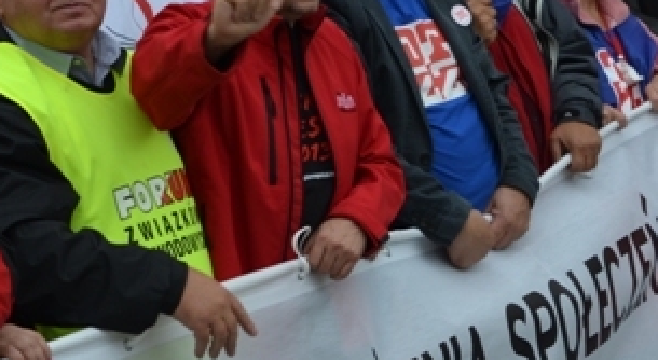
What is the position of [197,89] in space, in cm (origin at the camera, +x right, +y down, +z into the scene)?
(-27, -19, 391)

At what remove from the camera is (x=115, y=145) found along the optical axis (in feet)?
13.0

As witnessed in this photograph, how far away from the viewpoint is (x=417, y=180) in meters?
4.70

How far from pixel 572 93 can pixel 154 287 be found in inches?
84.0

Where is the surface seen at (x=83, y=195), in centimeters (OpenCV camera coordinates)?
(-51, 3, 386)

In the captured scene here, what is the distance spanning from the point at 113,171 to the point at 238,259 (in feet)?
1.37

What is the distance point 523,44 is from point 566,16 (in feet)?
0.90

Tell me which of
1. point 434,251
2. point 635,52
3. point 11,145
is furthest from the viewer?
point 635,52

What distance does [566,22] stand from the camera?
573 centimetres

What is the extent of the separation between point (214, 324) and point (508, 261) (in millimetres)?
1308

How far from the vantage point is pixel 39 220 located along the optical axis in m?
3.73

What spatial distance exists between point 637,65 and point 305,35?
197cm

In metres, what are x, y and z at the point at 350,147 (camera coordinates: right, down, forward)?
(0.05, -0.07, 4.35)

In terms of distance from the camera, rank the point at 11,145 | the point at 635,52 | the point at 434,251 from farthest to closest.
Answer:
1. the point at 635,52
2. the point at 434,251
3. the point at 11,145

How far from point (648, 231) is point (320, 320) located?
1577 millimetres

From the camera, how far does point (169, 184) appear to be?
4054 mm

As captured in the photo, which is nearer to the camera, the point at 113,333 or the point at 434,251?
the point at 113,333

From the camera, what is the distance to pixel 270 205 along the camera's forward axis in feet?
13.8

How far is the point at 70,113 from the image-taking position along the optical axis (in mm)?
3903

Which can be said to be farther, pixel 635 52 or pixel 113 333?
pixel 635 52

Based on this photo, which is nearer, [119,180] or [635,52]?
[119,180]

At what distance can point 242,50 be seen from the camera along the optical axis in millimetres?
3951

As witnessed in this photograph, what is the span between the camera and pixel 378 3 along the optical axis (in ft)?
16.2
